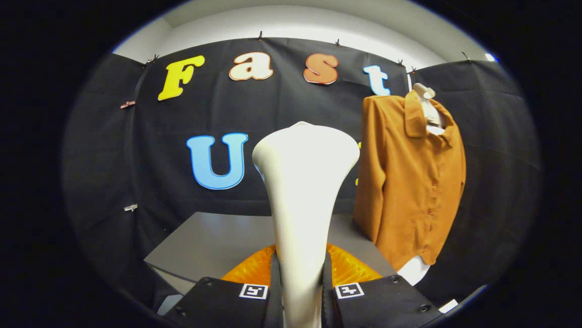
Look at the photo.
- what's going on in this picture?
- a gripper holds a smooth white object in front of a black cloth backdrop with colorful letters on it, with a rust-orange shirt hanging to the right.
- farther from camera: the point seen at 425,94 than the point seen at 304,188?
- yes
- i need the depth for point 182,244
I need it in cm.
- 29.6cm
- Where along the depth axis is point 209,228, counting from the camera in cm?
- 39.3cm
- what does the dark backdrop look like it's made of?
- black fabric
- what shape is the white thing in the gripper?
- it's long and rounded, with a wide top that narrows toward the bottom.
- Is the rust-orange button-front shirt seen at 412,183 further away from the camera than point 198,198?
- no
